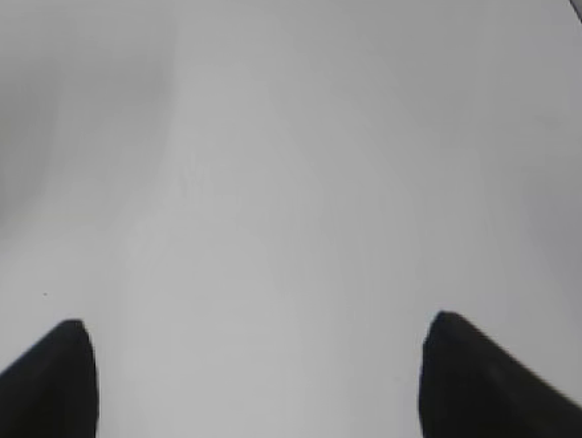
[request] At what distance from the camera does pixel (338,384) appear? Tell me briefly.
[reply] Looking through the camera, pixel (338,384) is about 346mm away.
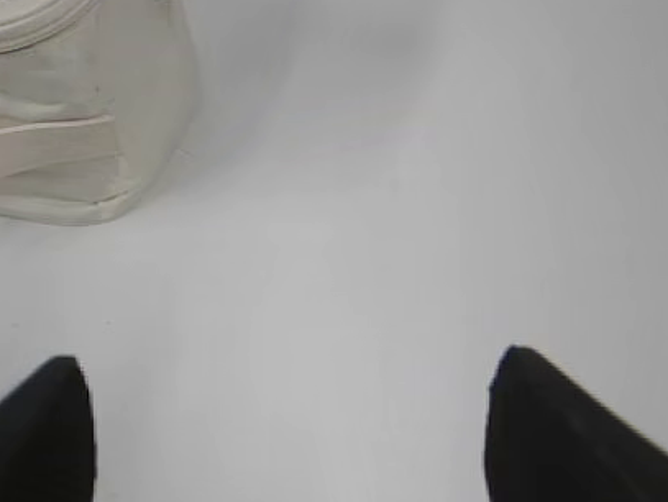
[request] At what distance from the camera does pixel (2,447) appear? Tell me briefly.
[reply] Looking through the camera, pixel (2,447) is about 90mm away.
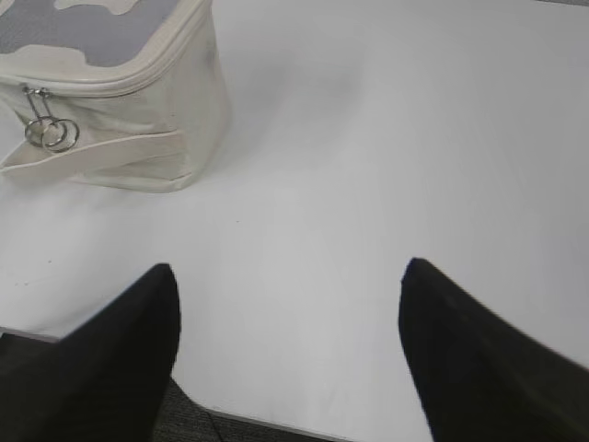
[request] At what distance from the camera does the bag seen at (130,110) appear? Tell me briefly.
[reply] Looking through the camera, the bag seen at (130,110) is about 333mm away.
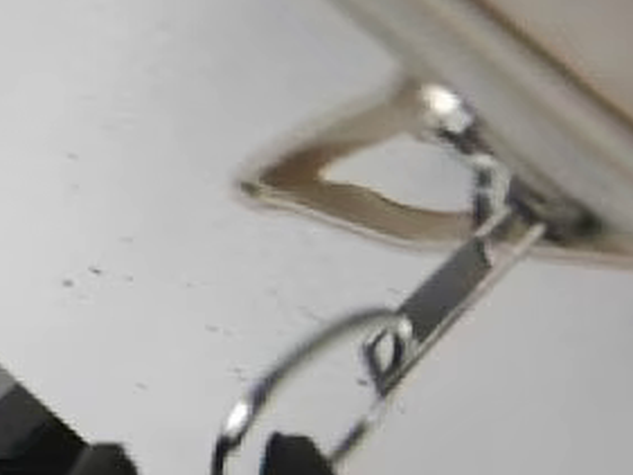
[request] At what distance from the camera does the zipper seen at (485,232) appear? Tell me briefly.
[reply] Looking through the camera, the zipper seen at (485,232) is about 249mm away.
